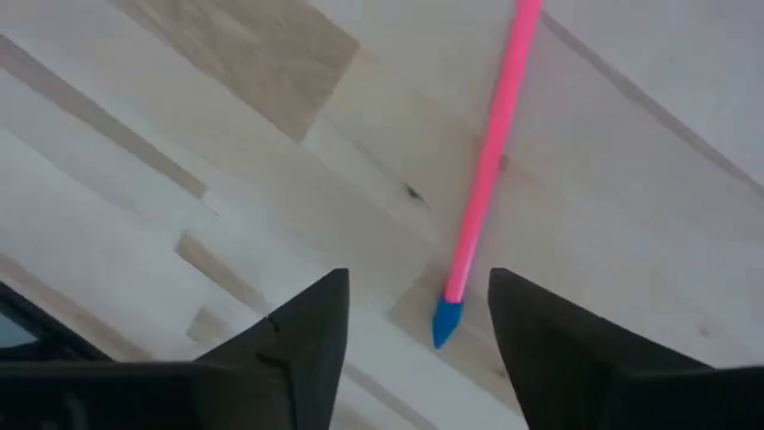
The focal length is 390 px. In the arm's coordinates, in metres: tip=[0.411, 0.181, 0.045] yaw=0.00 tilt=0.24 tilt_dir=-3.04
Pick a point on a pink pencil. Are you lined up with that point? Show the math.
Pink pencil: at (488, 167)
Where the gripper would land: (439, 215)
Offset right in the image ~ 0.017 m
Offset up in the image ~ 0.021 m
Image right, in the arm's axes = (cos(yaw), sin(yaw)) = (cos(0.00), sin(0.00)) = (1.000, 0.000)
Image up, in the arm's axes = (-sin(yaw), cos(yaw)) = (0.000, 1.000)
Move = offset right * image right + offset up * image up = 0.017 * (1.000, 0.000) + 0.021 * (0.000, 1.000) = (0.017, 0.021) m
Goal = tip + move = (0.411, 0.181) + (0.017, 0.021) = (0.428, 0.202) m
Length of the move = sqrt(0.017**2 + 0.021**2) = 0.027 m
Lined up (within 0.02 m)? 0.027 >= 0.02, so no
